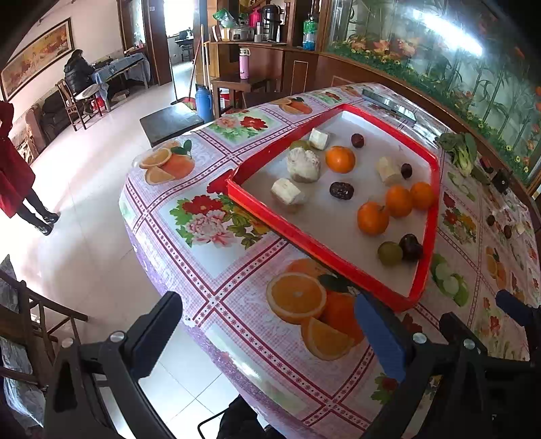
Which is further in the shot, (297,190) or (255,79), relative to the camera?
(255,79)

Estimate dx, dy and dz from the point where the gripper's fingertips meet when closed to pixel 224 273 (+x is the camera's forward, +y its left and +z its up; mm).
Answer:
(30, 34, 2)

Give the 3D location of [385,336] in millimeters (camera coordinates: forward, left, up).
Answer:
(68, -49, -43)

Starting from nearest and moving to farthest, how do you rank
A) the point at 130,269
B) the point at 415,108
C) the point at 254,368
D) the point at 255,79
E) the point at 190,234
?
the point at 254,368 < the point at 190,234 < the point at 415,108 < the point at 130,269 < the point at 255,79

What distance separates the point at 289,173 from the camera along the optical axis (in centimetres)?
22.5

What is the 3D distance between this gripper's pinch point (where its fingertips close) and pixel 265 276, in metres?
0.032

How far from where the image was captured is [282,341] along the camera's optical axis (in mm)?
134

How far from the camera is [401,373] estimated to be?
0.050 meters

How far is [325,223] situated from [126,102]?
11.776 feet

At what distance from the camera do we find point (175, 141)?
25.1 cm

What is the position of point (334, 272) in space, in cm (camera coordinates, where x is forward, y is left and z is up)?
(17.0, -5.7, -3.4)

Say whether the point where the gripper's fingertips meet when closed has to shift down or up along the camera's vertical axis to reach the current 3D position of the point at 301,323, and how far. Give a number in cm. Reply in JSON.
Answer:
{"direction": "down", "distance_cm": 3.3}

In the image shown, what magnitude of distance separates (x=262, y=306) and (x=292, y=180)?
0.139 meters

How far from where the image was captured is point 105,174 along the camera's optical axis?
4.084ft

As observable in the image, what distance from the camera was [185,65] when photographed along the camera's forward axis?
114.93 inches

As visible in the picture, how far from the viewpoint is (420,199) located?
0.663ft

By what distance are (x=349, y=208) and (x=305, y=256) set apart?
0.252ft

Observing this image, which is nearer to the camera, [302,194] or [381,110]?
[302,194]

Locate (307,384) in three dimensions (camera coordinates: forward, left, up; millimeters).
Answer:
(117, -29, -108)

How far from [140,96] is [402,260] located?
3665 millimetres

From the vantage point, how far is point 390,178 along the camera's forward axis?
22.3cm

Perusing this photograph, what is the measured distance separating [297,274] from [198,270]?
0.268 feet

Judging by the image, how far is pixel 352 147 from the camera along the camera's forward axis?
273mm

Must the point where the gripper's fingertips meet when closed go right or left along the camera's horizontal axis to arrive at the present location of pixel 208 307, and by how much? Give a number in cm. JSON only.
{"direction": "left", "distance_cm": 4.6}

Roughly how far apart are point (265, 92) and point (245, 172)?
1482 mm

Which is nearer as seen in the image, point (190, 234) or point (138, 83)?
point (190, 234)

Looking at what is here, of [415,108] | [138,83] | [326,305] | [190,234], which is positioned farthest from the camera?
[138,83]
